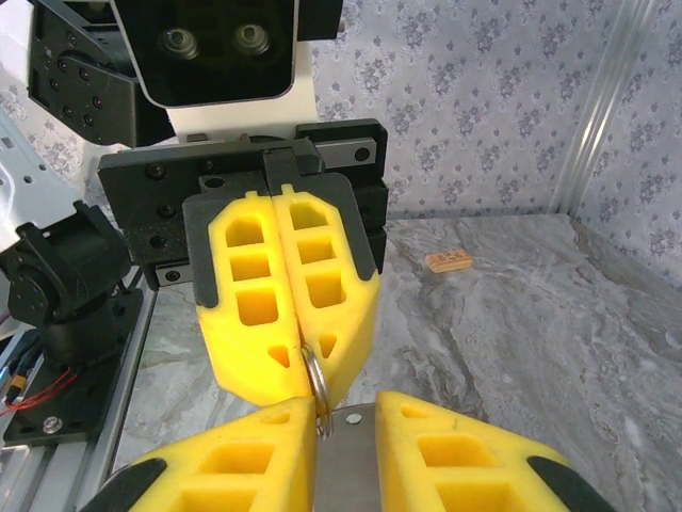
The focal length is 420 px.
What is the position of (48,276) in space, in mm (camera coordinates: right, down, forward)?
(-228, 16, 319)

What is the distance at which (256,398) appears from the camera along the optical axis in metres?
0.11

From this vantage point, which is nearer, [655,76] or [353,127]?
[353,127]

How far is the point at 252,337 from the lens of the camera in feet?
0.34

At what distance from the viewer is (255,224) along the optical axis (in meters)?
0.12

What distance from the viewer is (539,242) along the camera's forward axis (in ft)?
2.25

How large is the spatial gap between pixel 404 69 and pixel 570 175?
39.7 centimetres

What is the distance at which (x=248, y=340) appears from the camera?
103 millimetres

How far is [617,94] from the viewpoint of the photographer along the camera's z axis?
0.70 meters

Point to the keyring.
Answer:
(317, 376)

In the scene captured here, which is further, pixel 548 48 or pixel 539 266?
pixel 548 48

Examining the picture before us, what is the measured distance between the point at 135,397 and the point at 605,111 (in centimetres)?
82.8

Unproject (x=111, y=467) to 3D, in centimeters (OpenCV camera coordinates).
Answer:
(-18.3, 16.7, 32.6)

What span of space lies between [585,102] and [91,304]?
2.659 ft

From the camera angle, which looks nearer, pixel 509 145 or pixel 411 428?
pixel 411 428

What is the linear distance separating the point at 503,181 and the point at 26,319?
0.74 metres

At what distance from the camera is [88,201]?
0.64 m

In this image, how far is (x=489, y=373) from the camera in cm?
43.0
